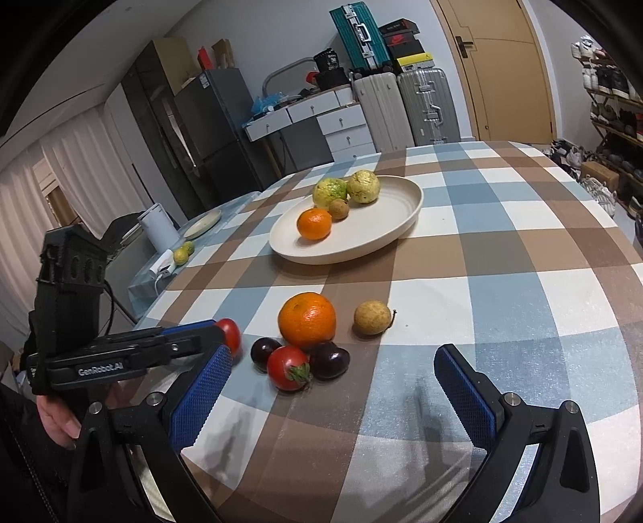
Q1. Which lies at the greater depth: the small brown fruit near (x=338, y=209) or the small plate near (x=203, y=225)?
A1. the small plate

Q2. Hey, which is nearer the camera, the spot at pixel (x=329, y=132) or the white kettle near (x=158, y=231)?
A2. the white kettle near (x=158, y=231)

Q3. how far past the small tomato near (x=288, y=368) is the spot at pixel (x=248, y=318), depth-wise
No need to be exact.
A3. about 95 millimetres

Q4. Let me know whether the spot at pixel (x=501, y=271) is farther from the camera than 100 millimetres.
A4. yes

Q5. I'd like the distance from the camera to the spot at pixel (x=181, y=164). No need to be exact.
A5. about 2147 millimetres

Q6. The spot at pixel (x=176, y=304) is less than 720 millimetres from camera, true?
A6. yes

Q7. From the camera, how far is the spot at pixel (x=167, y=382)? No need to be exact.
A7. about 202 millimetres

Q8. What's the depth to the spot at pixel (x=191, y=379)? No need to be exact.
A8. about 77 millimetres

